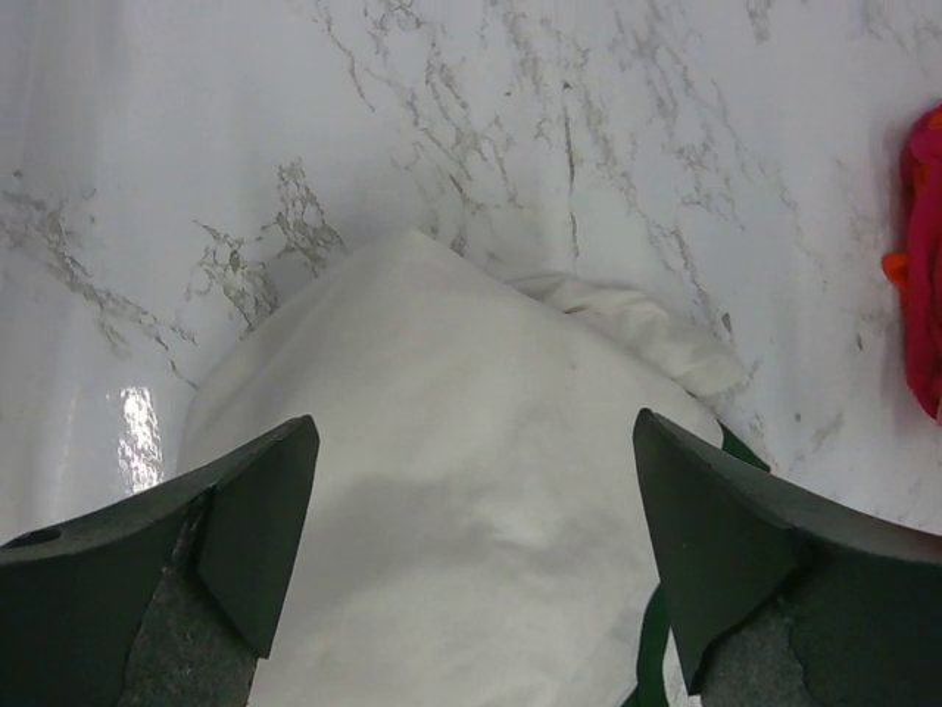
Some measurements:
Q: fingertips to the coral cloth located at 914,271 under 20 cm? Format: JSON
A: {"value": false}
